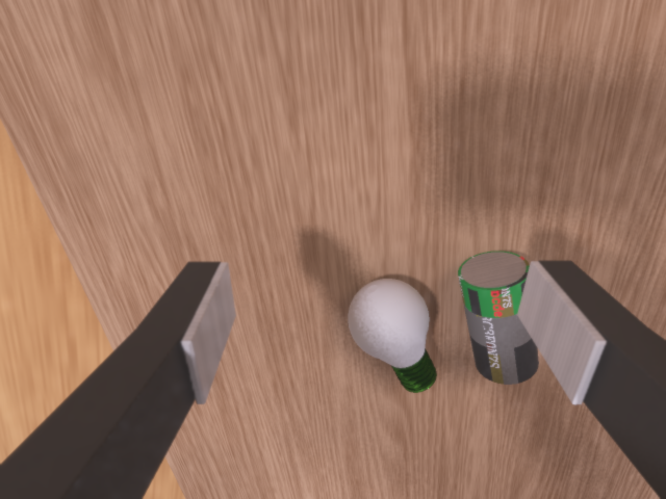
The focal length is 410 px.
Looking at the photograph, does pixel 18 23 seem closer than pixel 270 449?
Yes

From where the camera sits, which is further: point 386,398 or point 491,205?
point 386,398

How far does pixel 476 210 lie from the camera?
16.1 centimetres

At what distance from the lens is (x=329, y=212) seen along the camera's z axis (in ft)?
0.537

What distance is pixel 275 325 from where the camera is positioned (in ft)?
0.635

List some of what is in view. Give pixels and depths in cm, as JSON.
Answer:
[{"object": "bulb", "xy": [394, 330], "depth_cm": 15.2}, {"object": "battery", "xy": [497, 317], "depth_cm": 15.4}]

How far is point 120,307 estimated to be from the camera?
0.630ft

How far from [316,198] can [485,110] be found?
0.222ft

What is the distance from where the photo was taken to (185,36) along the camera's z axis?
5.31 inches

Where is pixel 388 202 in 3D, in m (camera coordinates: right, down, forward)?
(0.022, -0.018, 0.160)

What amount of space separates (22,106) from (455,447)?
0.257 meters

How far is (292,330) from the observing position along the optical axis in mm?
194

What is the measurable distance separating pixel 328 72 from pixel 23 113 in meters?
0.111

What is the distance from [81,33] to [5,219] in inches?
3.51

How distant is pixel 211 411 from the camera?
0.225m

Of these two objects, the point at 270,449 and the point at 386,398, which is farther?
the point at 270,449

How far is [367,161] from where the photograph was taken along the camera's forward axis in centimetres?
15.3

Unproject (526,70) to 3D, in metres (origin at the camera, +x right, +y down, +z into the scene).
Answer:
(0.063, -0.059, 0.135)
